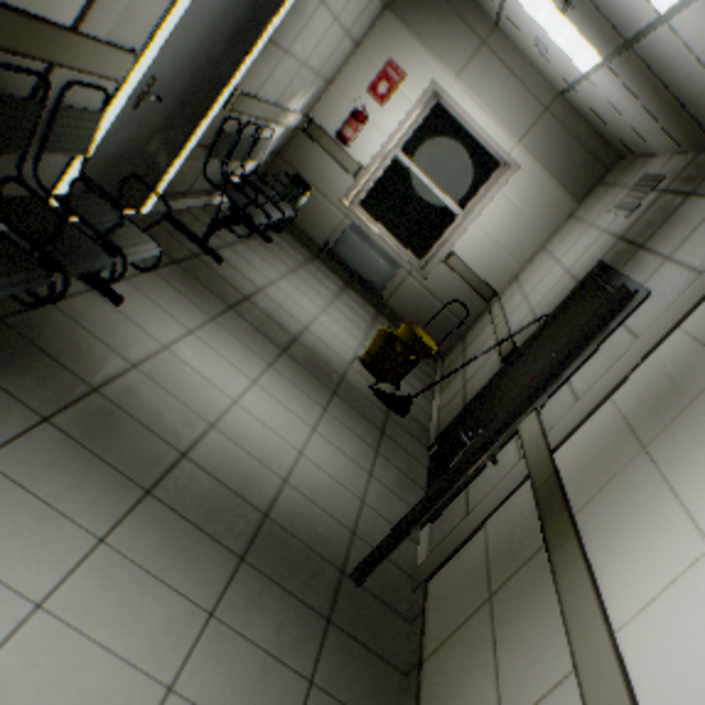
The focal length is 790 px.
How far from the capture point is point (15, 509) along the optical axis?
300cm

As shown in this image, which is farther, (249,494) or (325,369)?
(325,369)

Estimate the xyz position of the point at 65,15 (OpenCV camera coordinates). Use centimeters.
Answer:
(-118, -137, 403)

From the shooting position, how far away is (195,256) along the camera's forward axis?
22.8ft

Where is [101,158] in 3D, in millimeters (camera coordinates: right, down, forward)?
(-1447, -1087, 5444)

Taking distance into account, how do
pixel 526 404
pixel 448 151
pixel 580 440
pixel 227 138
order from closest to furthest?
1. pixel 526 404
2. pixel 580 440
3. pixel 227 138
4. pixel 448 151

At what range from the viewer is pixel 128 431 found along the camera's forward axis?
397 cm

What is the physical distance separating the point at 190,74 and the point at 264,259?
283 cm

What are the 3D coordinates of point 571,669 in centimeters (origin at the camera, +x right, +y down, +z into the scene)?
(75, 109, 249)

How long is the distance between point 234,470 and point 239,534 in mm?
568

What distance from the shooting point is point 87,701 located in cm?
243

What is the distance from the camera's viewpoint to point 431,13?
9.71 m

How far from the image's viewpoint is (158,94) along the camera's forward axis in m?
5.54

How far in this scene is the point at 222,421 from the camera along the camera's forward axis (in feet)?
15.5

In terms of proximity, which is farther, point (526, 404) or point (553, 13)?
point (553, 13)

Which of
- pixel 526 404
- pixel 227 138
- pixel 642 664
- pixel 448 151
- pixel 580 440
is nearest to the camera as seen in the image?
pixel 642 664

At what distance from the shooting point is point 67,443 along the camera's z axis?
3560mm

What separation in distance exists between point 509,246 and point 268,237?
2949 mm

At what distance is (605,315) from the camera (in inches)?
143

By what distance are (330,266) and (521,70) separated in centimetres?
317

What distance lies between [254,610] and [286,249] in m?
6.58

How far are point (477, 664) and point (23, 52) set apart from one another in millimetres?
3143
